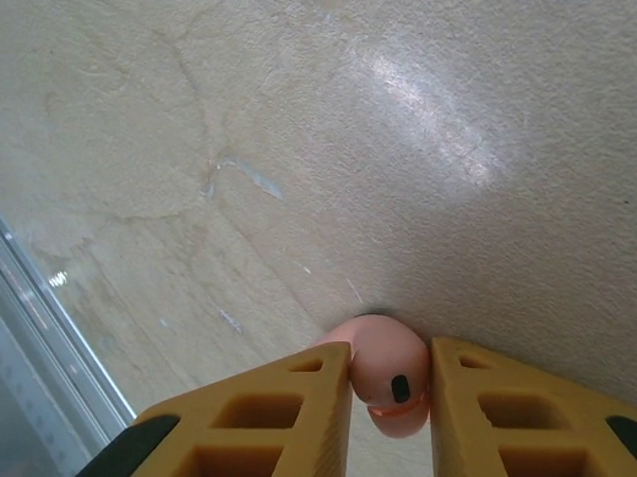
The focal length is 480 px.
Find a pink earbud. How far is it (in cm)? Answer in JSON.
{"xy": [390, 358], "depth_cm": 8.5}
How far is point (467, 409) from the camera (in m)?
0.066
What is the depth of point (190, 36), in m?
0.105
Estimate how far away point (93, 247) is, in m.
0.165
